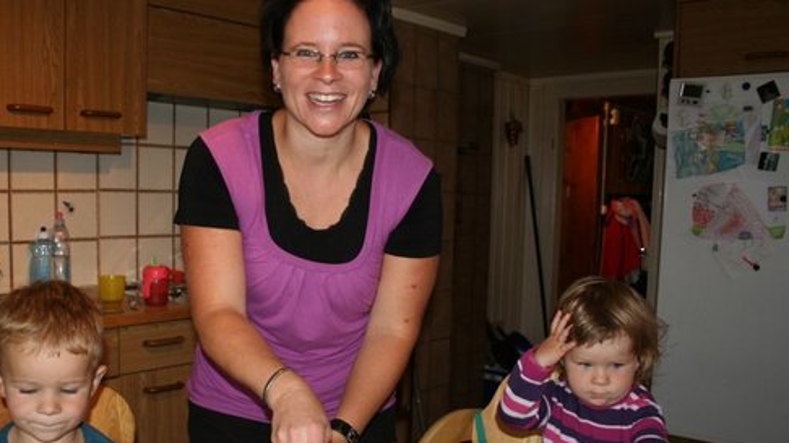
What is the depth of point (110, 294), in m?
2.875
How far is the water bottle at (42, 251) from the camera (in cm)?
294.3
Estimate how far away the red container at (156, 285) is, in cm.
287.5
